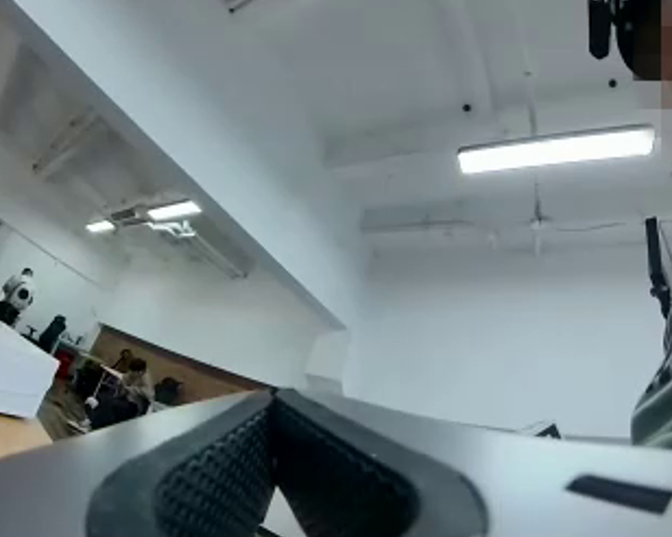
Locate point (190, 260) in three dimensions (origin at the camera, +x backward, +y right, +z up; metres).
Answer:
(-5.375, -2.510, 0.094)

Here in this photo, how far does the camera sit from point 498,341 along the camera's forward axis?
2.819 meters

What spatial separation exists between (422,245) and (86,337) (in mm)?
6571

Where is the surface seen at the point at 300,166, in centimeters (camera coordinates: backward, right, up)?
(-259.5, -27.8, 82.6)

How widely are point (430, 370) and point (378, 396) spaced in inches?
20.44

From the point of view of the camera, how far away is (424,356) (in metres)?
3.021

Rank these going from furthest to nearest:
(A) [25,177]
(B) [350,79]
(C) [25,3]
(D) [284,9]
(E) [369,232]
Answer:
(A) [25,177] > (E) [369,232] > (B) [350,79] > (D) [284,9] > (C) [25,3]

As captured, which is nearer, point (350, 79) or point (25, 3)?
point (25, 3)

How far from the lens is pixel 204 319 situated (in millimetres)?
4571

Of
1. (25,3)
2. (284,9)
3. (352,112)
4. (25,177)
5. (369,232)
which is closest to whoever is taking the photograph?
(25,3)

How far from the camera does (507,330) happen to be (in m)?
2.826

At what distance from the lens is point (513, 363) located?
2680mm

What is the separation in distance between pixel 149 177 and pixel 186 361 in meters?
2.727

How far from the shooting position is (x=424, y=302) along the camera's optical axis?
3266mm

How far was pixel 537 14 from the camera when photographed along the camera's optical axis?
5.264 ft

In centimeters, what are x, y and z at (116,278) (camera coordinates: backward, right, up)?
(-615.7, -469.5, -32.4)

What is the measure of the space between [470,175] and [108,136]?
171.22 inches

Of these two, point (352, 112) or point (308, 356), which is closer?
point (352, 112)

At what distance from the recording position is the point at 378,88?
7.704 ft

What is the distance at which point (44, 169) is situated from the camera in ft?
14.334

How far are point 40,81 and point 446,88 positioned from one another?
4770mm

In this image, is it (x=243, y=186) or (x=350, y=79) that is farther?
(x=350, y=79)

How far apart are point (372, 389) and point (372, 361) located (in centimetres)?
26.8
